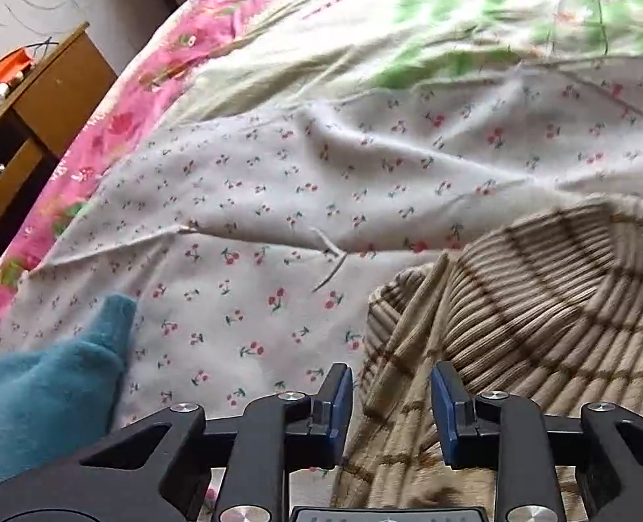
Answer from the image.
Give a pixel on any garment, and its distance along the optical axis in meters. If something is missing from the image, reply N/A.
(620, 316), 0.193 meters

Depth comparison between the surface at (509, 50) and the surface at (22, 80): which is farther? Use a full sentence.
Of the pair the surface at (509, 50) and the surface at (22, 80), the one farther out is the surface at (22, 80).

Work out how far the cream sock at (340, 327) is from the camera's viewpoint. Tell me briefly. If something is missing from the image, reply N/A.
N/A

